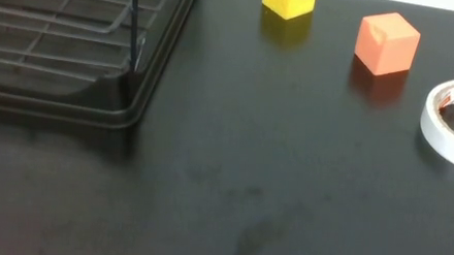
Before I do anything, I need to know how wide the orange cube at (386, 46) is.
I'd say 5.2 centimeters.

What's the range from the camera to the orange cube at (386, 46)?
Somewhere near 53.7 centimeters.

